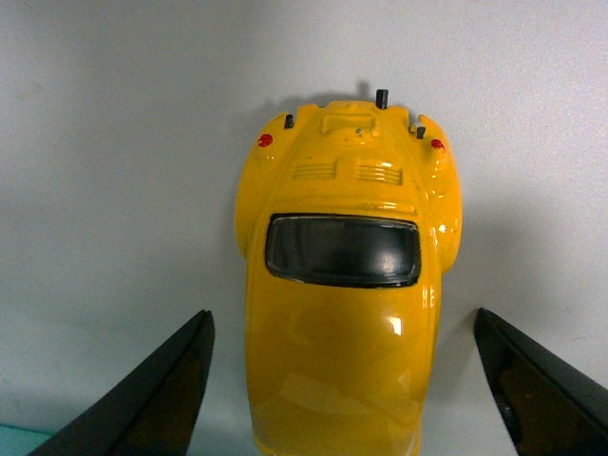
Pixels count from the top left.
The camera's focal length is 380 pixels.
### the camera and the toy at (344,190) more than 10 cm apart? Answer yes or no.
no

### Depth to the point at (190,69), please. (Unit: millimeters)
91 mm, roughly.

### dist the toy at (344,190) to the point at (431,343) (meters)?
Best guess: 0.036 m.

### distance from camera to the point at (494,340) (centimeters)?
Looks like 8.4 cm.

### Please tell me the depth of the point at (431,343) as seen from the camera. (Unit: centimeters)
Approximately 7.7 cm.

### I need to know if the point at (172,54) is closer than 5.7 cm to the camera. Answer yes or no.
no

